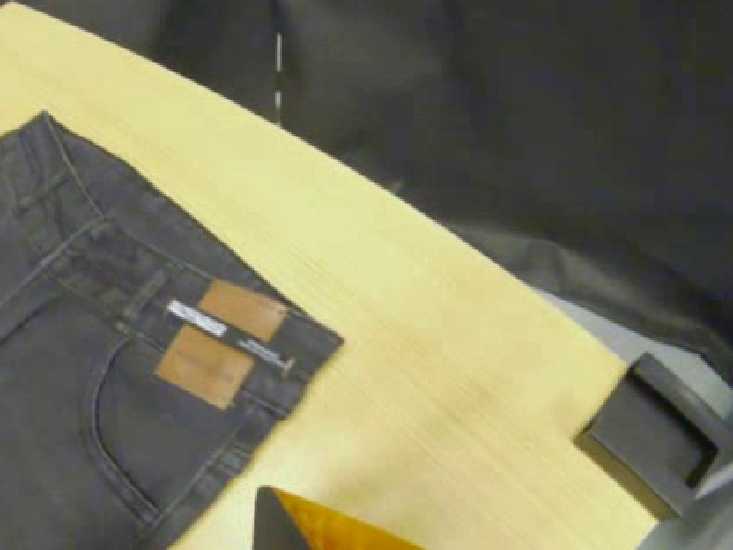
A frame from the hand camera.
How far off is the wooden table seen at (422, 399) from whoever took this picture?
Around 267 mm.
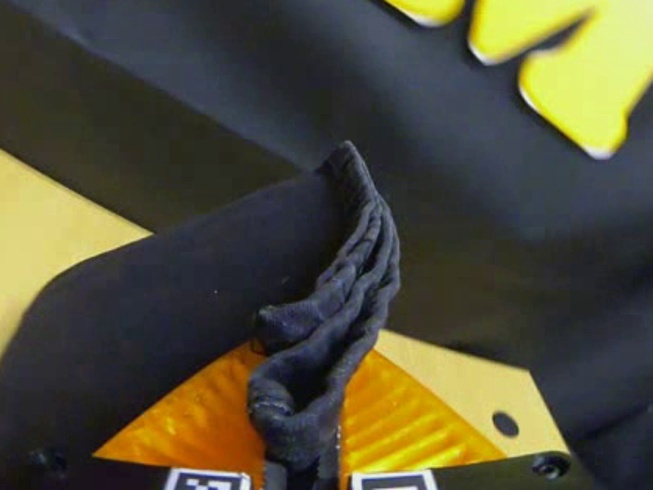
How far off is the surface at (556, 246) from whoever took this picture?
Around 463 mm.
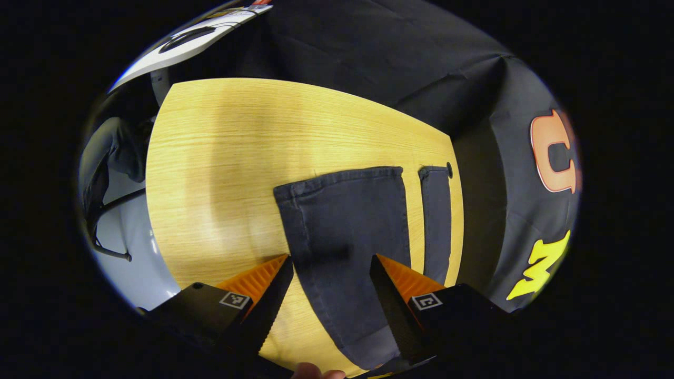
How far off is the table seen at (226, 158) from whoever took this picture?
Around 118 mm.
